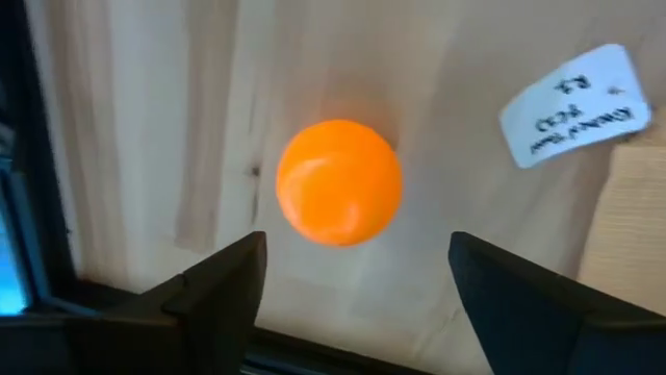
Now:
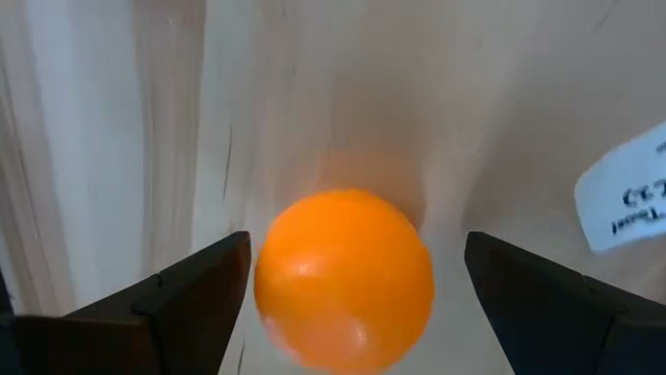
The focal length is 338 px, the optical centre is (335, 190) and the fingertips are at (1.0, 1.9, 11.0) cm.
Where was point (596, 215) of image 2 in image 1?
[518, 138]
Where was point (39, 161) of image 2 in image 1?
[104, 113]
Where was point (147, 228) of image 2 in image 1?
[187, 163]
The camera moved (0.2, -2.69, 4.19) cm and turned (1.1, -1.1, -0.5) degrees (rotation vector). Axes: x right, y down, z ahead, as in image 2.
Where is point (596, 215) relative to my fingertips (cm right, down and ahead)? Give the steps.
Match in image 1: (518, 138)
Lens distortion: small
With the camera's turn undone = (518, 138) rotated by (-1.1, 1.1, 0.5) degrees = (526, 146)
Parallax in x = 526 - 596 = -70 px
Pixels from centre = 526 - 335 = 191 px
Depth = (focal length * move right - pixels from centre * move ahead) / parallax = (338 * 0.2 - 191 * 4.19) / (-70) = (67.6 - 800.29) / (-70) = -732.69 / (-70) = 10.5 cm
Right of the camera = (x - centre x) * depth / focal length = (596 - 335) * 10.5 / 338 = 8.1 cm
Down from the camera = (y - centre y) * depth / focal length = (215 - 190) * 10.5 / 338 = 0.8 cm
From the fingertips = (right, down, depth) - fingertips = (8.1, 0.8, 10.5) - (1.0, 1.9, 11.0) = (7.1, -1.1, -0.5) cm
Between the fingers? no
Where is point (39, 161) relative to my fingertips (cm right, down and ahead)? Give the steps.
Match in image 1: (104, 113)
Lens distortion: small
With the camera's turn undone = (104, 113) rotated by (-1.1, 1.1, 0.5) degrees = (115, 119)
Parallax in x = 115 - 39 = 76 px
Pixels from centre = 115 - 335 = -220 px
Depth = (focal length * move right - pixels from centre * move ahead) / parallax = (338 * 0.2 - (-220) * 4.19) / 76 = (67.6 - (-921.8)) / 76 = 989.4 / 76 = 13.0 cm
Right of the camera ≈ -11.6 cm
Down from the camera ≈ -1.1 cm
From the fingertips = (right, down, depth) - fingertips = (-11.6, -1.1, 13.0) - (1.0, 1.9, 11.0) = (-12.6, -3.0, 2.0) cm
Between the fingers? no
